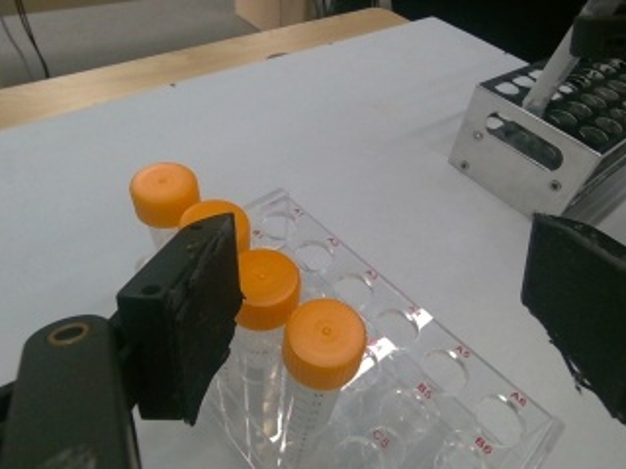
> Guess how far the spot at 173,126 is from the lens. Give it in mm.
364 mm
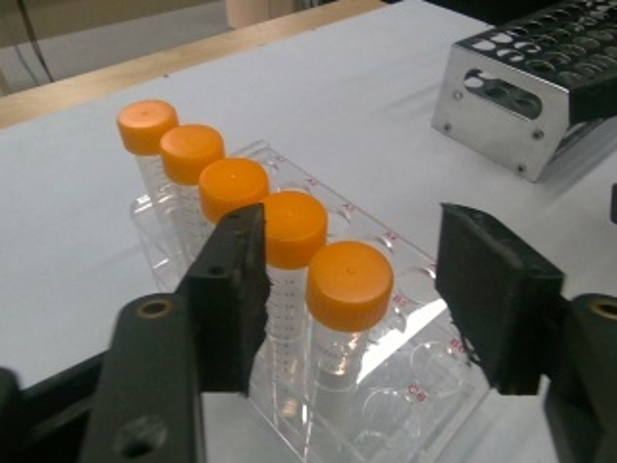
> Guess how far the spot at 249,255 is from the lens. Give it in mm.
79 mm
